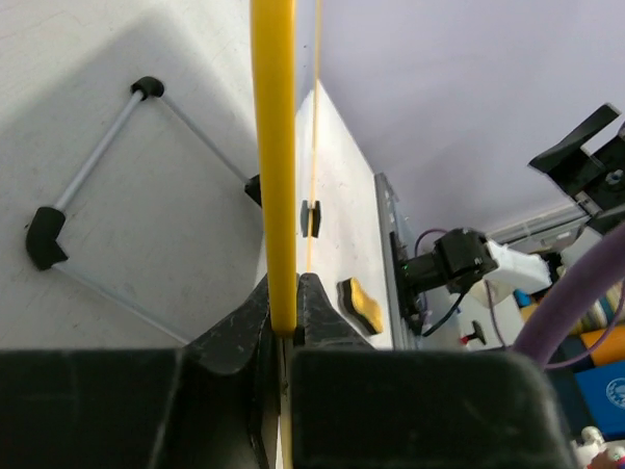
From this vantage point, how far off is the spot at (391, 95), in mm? 796 millimeters
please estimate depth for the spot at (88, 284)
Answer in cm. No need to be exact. 17 centimeters
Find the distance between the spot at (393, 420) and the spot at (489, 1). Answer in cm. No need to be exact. 83 centimeters
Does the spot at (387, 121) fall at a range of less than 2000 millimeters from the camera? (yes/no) yes
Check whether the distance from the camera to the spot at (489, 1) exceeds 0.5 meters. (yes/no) yes
